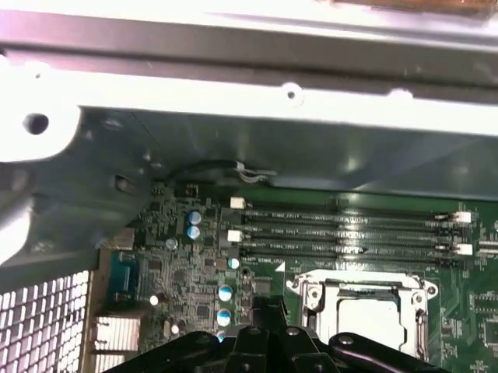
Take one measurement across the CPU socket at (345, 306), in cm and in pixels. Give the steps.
True size: about 8.3 cm
Edge pixels: (301, 300), (427, 318)
Apparent size = sqrt((427 - 301)^2 + (318 - 300)^2) = 127 px
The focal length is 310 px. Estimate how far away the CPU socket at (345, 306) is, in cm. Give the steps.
Distance = focal length * true size / apparent size = 310 * 8.3 / 127 = 20.3 cm
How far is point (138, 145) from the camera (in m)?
0.121
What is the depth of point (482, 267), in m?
0.212
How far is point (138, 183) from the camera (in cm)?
14.3
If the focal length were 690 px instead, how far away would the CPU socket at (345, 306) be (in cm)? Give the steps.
Distance = focal length * true size / apparent size = 690 * 8.3 / 127 = 45.1 cm
